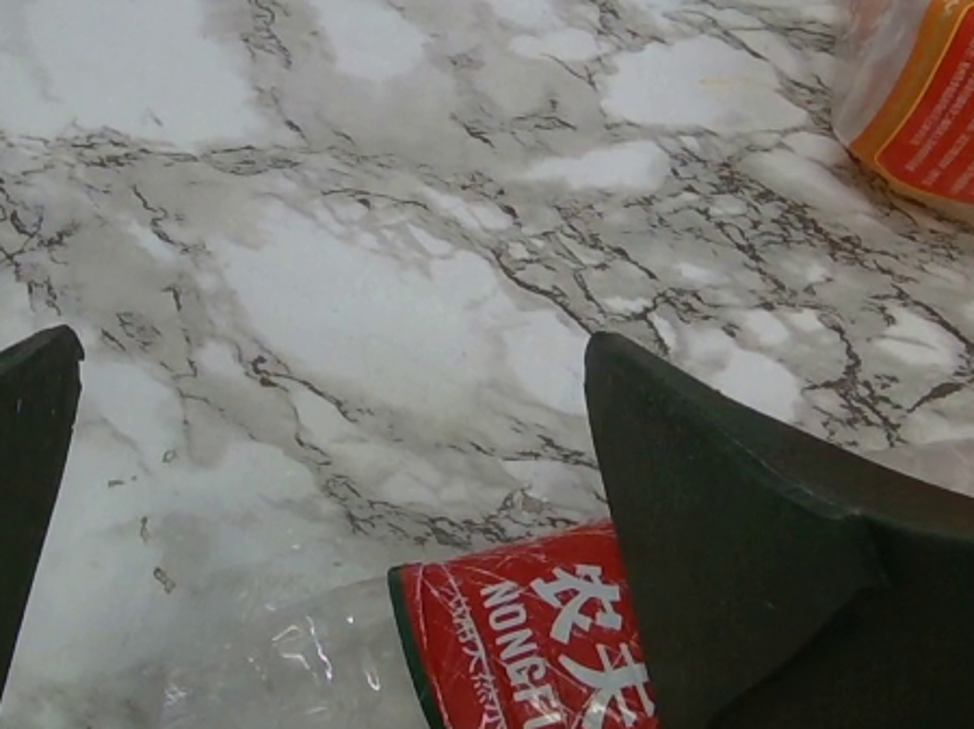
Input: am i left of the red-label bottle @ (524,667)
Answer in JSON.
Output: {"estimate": true}
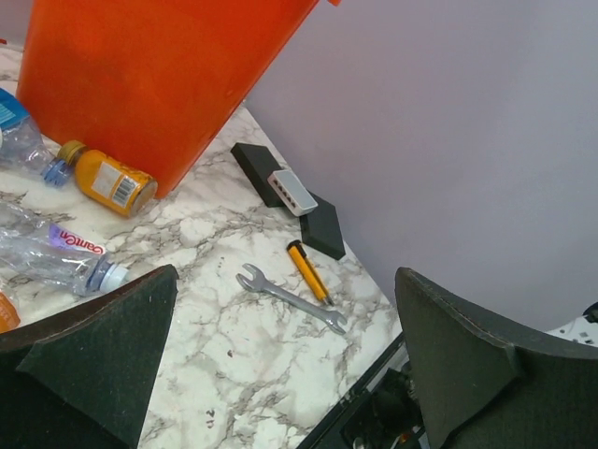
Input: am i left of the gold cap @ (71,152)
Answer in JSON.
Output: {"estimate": false}
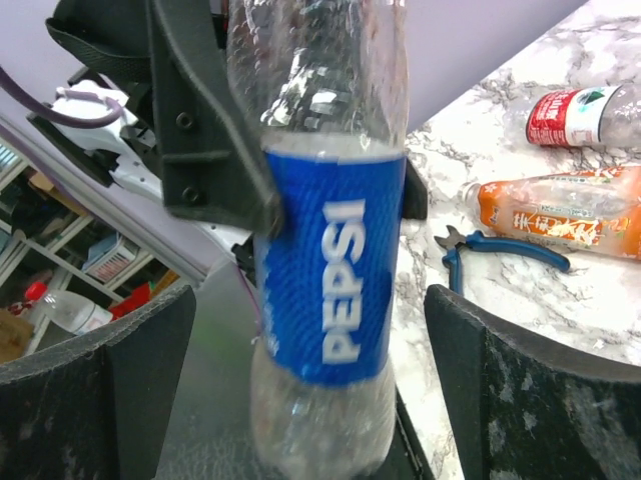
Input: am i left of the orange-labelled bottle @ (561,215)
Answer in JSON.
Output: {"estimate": true}
